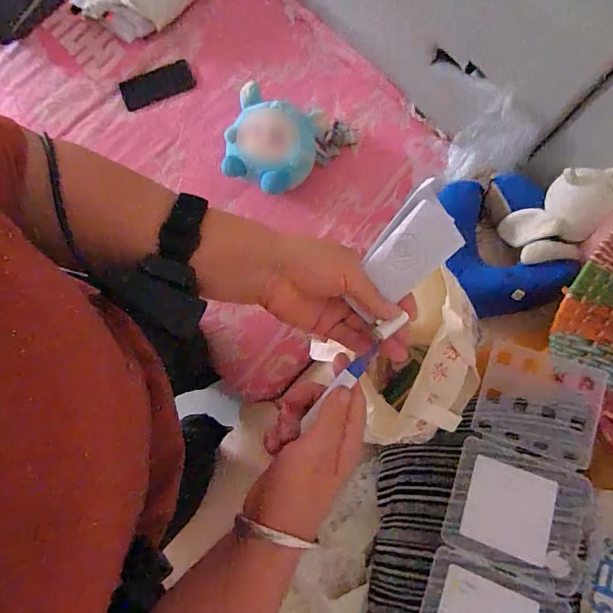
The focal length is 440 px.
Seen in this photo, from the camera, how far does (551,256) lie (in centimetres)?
75.5

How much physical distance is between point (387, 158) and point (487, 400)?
0.51 metres

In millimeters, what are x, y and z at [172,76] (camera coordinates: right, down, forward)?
(-295, -514, 964)

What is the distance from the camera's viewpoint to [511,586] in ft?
1.92

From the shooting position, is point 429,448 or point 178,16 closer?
point 429,448

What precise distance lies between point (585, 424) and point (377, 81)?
0.75 meters

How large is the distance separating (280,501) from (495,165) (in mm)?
799

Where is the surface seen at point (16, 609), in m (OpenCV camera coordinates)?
(-0.167, 0.175, 0.267)

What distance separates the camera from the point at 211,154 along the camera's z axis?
3.149 ft

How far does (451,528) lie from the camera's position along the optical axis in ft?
2.05

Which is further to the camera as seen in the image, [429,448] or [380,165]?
[380,165]

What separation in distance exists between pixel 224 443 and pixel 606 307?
29.61 inches

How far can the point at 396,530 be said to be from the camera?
26.38 inches

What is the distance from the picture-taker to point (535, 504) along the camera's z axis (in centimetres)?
61.5

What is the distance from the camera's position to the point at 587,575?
570mm

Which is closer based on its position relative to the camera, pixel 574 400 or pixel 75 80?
pixel 574 400

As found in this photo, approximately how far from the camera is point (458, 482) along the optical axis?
0.65 m

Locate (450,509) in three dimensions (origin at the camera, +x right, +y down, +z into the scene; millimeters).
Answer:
(211, 293, 634)

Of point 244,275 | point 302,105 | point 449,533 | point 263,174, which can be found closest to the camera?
point 244,275

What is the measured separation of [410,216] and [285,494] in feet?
0.76

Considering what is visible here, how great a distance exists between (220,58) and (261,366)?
68.7cm

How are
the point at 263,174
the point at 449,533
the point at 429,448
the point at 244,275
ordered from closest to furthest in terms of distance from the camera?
the point at 244,275
the point at 449,533
the point at 429,448
the point at 263,174

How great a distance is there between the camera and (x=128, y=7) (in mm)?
930
